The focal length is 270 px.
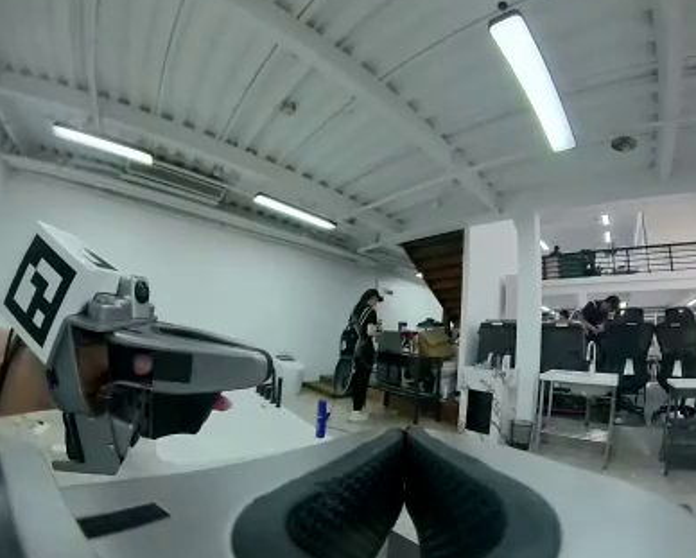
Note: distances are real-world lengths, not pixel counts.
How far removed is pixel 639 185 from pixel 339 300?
553.4 cm

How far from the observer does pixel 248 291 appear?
5.02m

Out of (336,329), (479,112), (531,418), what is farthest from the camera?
(336,329)

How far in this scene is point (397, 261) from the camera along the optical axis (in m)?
5.91

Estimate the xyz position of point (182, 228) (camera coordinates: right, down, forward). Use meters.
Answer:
(-2.883, -0.868, 4.478)

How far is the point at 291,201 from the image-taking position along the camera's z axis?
4340 millimetres

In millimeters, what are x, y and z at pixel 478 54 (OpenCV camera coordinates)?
(871, -1678, 1524)

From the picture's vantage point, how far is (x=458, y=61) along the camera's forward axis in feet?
5.37

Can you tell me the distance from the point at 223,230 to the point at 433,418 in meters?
4.71

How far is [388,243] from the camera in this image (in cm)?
486.3

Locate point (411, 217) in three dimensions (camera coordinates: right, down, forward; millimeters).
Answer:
(1059, -1048, 4460)

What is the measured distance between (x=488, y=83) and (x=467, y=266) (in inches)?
98.37

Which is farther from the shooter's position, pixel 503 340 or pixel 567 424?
pixel 503 340

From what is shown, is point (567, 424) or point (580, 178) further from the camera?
point (580, 178)

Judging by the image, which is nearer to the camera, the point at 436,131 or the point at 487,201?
the point at 436,131

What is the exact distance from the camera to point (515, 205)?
3.05 meters

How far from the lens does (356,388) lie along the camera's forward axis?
12.169 feet

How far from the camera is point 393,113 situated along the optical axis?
2.12 m

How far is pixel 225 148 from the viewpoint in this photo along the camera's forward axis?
10.170 ft

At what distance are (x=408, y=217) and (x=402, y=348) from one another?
86.61 inches

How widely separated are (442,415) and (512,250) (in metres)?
3.13

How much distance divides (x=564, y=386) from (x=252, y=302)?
498.1 cm

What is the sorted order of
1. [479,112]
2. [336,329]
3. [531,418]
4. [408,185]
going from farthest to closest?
1. [336,329]
2. [408,185]
3. [531,418]
4. [479,112]
